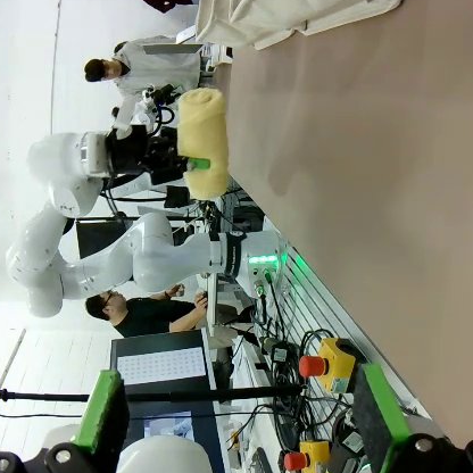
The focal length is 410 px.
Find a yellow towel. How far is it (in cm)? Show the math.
Location: (202, 134)
Edges: (176, 144), (226, 143)
Apparent size = sqrt((226 - 176)^2 + (144 - 143)^2) = 50 px
Physical size ≈ 8.7 cm
Distance from the camera = focal length * physical size / apparent size = 410 * 8.7 / 50 = 71.3 cm
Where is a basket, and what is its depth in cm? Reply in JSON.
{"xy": [296, 15], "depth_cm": 40.5}
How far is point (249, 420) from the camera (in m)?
1.21
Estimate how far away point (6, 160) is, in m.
4.85
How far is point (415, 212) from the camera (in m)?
0.32
